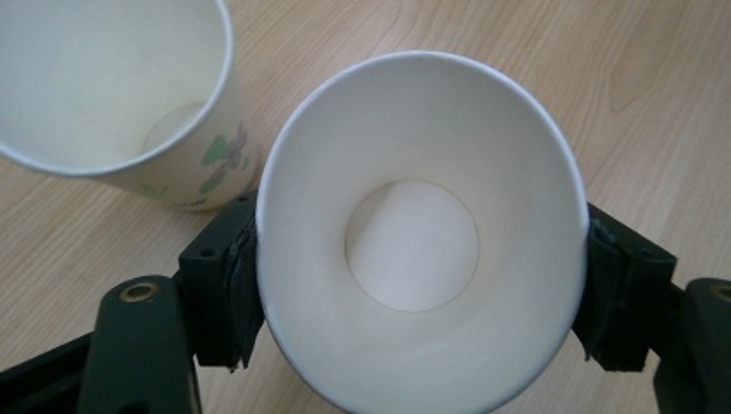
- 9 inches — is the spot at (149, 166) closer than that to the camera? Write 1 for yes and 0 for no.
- 1
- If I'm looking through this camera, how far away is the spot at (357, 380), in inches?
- 3.1 inches
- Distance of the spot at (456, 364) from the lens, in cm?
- 8.5 centimetres
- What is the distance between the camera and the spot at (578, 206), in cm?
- 7.9 centimetres
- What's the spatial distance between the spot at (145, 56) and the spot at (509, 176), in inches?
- 5.5 inches
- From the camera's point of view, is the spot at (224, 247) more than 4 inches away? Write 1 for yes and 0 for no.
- 0
